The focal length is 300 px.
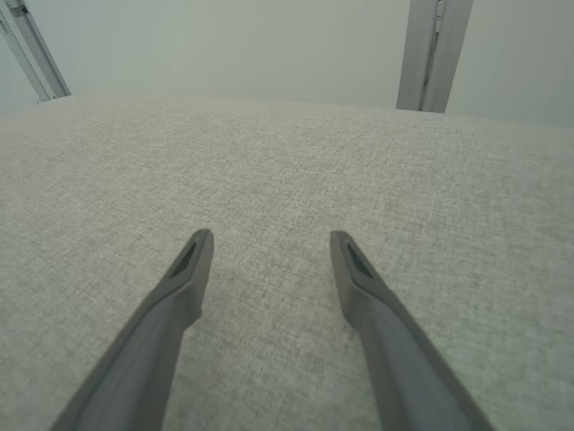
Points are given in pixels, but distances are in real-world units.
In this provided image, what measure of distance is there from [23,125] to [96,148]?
16.6 centimetres

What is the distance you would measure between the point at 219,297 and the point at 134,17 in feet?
2.419

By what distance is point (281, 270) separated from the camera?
0.111 m

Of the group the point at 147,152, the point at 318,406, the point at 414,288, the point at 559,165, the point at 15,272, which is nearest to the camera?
the point at 318,406

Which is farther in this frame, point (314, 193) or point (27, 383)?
point (314, 193)

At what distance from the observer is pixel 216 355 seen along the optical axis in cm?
8.9

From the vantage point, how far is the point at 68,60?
0.763 m

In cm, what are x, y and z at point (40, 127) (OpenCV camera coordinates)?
(-24.7, -8.8, 27.1)

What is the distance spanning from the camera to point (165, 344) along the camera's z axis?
66 millimetres

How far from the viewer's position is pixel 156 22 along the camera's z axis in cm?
58.4

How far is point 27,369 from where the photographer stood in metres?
0.089

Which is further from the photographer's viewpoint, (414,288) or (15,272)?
(15,272)

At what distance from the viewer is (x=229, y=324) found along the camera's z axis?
96 mm

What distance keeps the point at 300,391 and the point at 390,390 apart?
2.8cm

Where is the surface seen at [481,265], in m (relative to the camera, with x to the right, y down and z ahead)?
(0.066, 0.017, 0.107)

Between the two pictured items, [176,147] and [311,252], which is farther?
[176,147]

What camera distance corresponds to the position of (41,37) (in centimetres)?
75.3

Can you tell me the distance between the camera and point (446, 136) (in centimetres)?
18.1

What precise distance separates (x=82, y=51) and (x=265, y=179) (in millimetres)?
881

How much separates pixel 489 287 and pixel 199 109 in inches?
9.55

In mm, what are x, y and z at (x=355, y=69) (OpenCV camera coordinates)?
(112, -241, 494)

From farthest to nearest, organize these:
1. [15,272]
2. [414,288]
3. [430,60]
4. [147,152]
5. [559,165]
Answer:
1. [430,60]
2. [147,152]
3. [559,165]
4. [15,272]
5. [414,288]

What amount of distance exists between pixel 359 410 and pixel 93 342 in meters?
0.086
